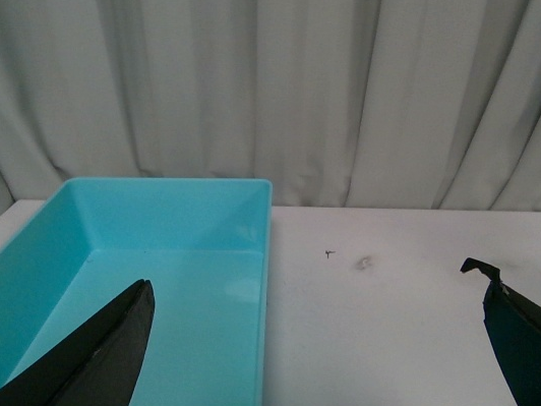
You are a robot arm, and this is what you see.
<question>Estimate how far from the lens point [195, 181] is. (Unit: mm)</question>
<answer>Approximately 467 mm</answer>
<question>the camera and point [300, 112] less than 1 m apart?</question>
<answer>Yes</answer>
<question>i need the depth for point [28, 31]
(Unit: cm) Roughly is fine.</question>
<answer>Approximately 47 cm</answer>
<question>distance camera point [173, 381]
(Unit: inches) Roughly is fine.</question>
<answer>Approximately 14 in</answer>
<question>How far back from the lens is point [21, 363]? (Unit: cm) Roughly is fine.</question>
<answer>Approximately 38 cm</answer>
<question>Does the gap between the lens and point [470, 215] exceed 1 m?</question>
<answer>No</answer>
